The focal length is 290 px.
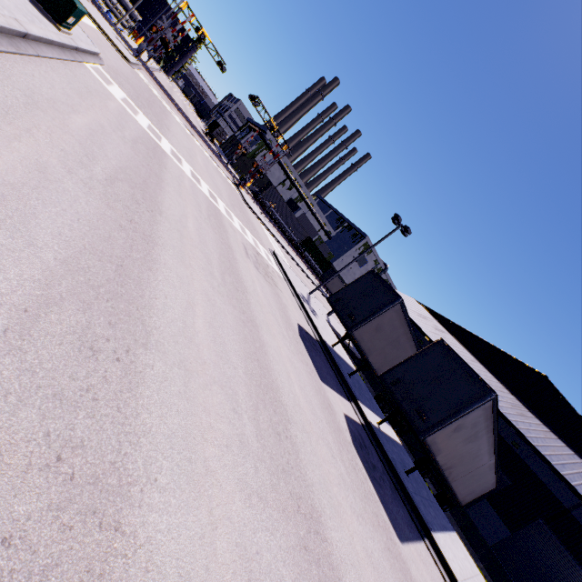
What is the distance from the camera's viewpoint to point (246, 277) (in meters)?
11.6

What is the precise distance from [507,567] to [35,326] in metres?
26.3

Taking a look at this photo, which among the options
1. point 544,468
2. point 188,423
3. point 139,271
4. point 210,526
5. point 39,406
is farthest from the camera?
point 544,468

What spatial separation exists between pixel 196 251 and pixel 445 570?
12083 millimetres

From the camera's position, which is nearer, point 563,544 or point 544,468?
point 563,544

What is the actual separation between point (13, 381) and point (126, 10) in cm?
8063

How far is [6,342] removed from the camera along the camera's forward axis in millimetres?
2592

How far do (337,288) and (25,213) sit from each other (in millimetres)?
48338

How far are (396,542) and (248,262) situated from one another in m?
11.1

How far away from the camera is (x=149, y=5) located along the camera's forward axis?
3002 inches

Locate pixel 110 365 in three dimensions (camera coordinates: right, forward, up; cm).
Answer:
(-209, 338, -86)

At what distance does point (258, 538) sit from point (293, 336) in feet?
27.4

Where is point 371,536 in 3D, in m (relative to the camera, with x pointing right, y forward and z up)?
(1.73, 6.25, -5.27)

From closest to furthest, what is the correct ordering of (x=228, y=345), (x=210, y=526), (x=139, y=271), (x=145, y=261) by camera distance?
1. (x=210, y=526)
2. (x=139, y=271)
3. (x=145, y=261)
4. (x=228, y=345)

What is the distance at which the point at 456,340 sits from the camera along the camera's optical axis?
2523 centimetres

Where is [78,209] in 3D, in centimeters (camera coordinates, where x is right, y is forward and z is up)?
(-352, 483, 135)

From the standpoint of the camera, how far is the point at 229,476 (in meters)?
3.85

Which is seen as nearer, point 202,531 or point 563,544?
point 202,531

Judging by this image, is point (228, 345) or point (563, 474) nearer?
point (228, 345)

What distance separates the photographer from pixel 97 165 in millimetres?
6570

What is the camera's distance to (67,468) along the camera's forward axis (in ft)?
7.77

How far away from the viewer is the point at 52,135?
5668 mm

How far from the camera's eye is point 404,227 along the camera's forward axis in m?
24.0
